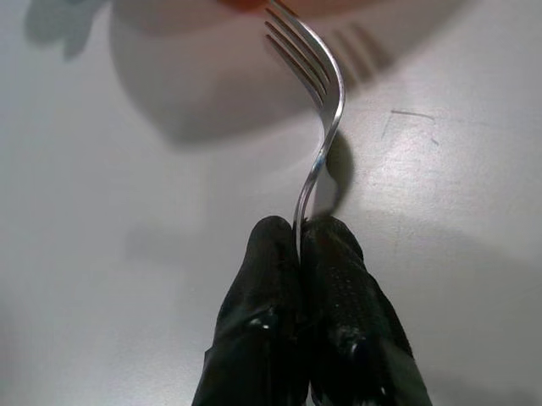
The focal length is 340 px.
Give the 3D distance separating the point at (x=470, y=312) and the fork seen at (x=321, y=84).
Options: 0.131 meters | 0.085 meters | 0.055 meters
Answer:
0.085 meters
how far is the point at (x=527, y=271) from the point at (x=489, y=152) in real life
Options: 0.190 meters | 0.062 meters | 0.108 meters | 0.035 meters
Answer:
0.035 meters
Measure the straight-line distance from the point at (x=256, y=189) to the point at (x=507, y=260).
Options: 0.078 meters | 0.117 meters
Answer:
0.078 meters
Looking at this photo, what's the depth of the fork seen at (x=321, y=84)?
Options: 0.278 meters | 0.183 meters | 0.080 meters | 0.121 meters
Answer:
0.121 meters
Could you figure out which of the point at (x=527, y=271) and the point at (x=187, y=245) is farther away?
Options: the point at (x=527, y=271) | the point at (x=187, y=245)
Answer:
the point at (x=187, y=245)
The point at (x=256, y=189) or the point at (x=507, y=260), which one's closer?
Options: the point at (x=507, y=260) | the point at (x=256, y=189)
Answer:
the point at (x=507, y=260)
